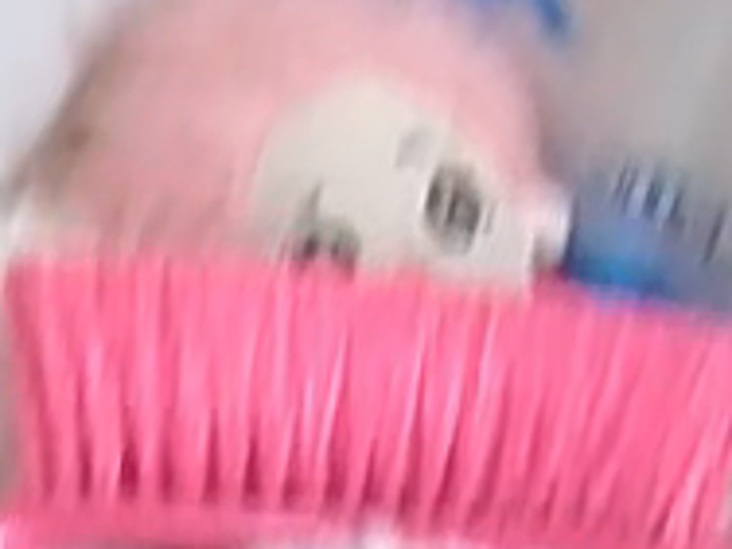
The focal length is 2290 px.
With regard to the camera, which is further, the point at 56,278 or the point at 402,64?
the point at 402,64

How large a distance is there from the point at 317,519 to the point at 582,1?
19.1 cm

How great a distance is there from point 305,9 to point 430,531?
0.162 metres

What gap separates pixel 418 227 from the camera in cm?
63.2

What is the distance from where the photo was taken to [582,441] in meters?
0.599

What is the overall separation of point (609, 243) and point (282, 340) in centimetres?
14.0

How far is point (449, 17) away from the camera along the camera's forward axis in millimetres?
657

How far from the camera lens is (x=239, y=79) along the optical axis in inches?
25.13

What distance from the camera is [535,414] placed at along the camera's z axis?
0.593m

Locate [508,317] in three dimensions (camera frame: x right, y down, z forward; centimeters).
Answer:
(3.6, 1.1, 59.2)

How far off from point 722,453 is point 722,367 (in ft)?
0.076

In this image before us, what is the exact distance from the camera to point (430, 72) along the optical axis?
0.644 meters

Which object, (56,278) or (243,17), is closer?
(56,278)

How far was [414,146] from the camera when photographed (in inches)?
25.06

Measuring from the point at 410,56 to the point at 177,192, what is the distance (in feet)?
0.248

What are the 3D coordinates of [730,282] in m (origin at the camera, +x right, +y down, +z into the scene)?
(0.099, 0.002, 0.645)

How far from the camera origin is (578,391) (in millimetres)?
598

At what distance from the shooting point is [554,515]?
59.8 cm

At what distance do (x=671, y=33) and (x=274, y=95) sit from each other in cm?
11.2

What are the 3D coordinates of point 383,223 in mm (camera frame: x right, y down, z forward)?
(5, -14, 630)

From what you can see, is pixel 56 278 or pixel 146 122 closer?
pixel 56 278
